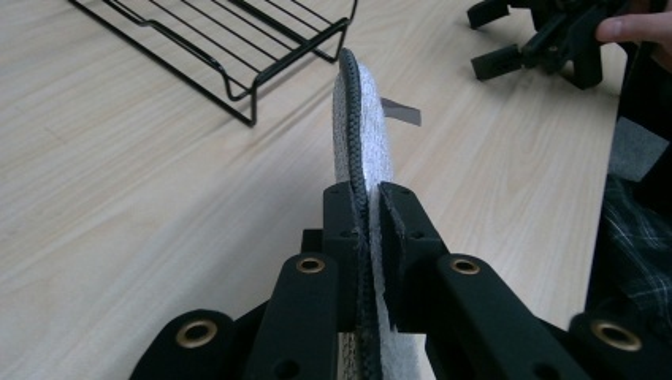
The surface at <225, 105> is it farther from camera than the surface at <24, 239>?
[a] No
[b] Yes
[b]
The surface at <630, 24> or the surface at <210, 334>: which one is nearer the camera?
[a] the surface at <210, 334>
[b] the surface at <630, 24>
[a]
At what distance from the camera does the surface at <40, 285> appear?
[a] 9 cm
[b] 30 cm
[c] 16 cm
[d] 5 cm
[c]
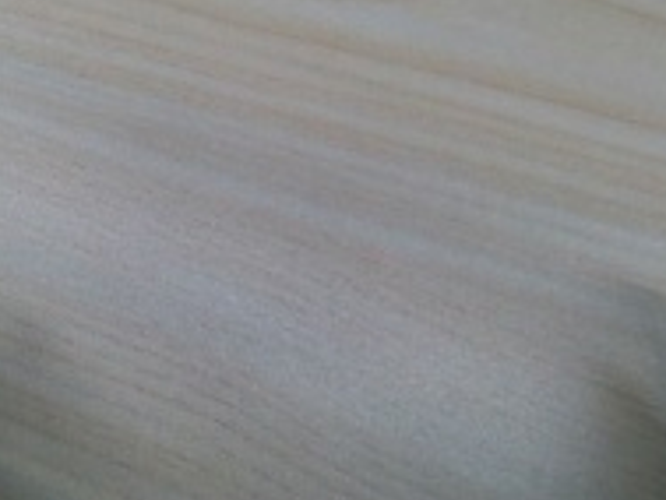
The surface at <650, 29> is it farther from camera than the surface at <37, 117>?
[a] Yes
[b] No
[a]
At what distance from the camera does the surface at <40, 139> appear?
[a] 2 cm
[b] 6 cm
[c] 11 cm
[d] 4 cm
[c]
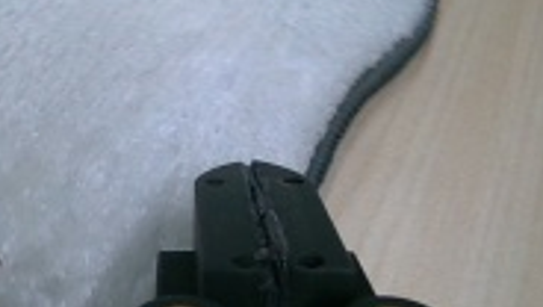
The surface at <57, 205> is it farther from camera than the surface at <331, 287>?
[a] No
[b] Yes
[b]
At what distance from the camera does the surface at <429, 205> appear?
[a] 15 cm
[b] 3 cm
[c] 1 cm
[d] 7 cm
[a]
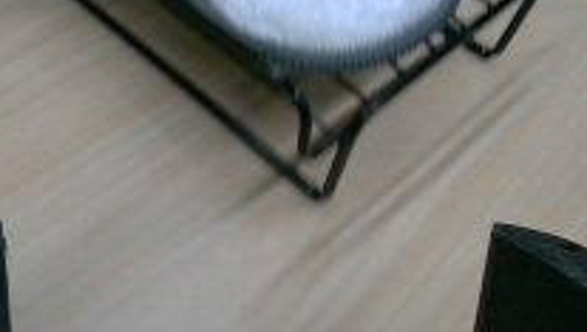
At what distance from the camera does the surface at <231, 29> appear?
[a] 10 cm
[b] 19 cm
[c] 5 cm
[b]
